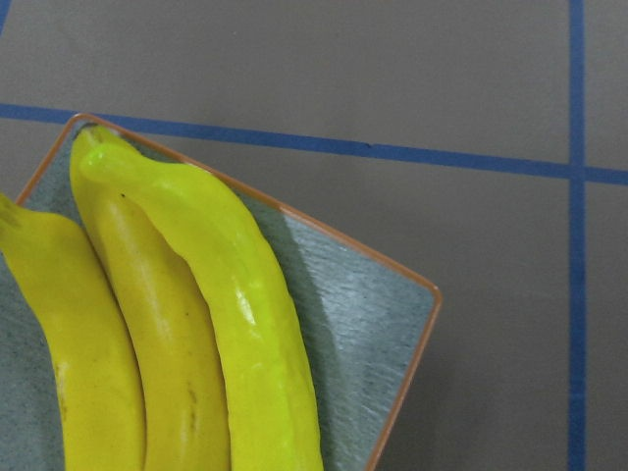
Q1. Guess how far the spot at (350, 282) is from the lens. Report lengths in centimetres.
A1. Around 21.9 centimetres.

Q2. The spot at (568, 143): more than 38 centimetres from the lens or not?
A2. No.

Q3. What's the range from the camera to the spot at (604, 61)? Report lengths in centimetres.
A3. Around 31.4 centimetres.

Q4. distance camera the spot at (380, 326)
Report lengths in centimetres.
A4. Around 21.6 centimetres.

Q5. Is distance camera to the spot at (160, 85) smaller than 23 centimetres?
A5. No.

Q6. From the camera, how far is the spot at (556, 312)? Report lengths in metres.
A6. Around 0.277 metres.

